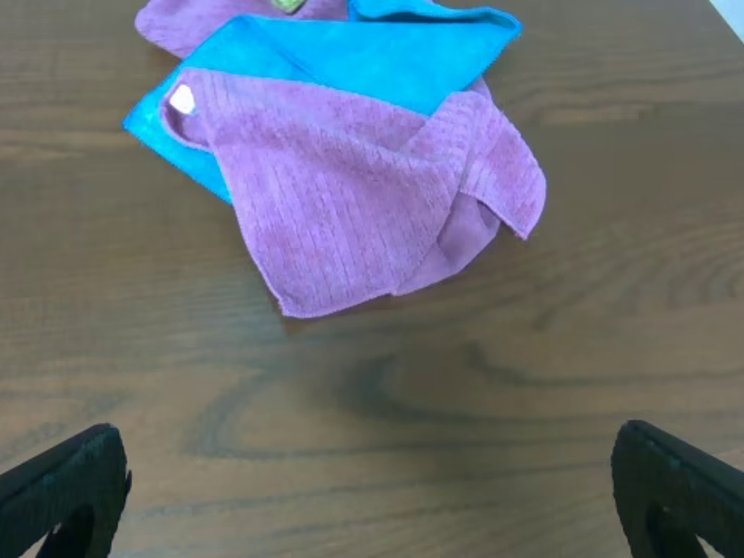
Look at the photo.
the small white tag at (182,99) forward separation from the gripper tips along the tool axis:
31.3cm
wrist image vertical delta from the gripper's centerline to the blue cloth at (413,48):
Up: 7.1cm
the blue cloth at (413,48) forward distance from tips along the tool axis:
35.3cm
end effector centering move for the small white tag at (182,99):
Left: 13.3cm, up: 3.7cm
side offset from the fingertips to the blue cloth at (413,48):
Right: 3.7cm
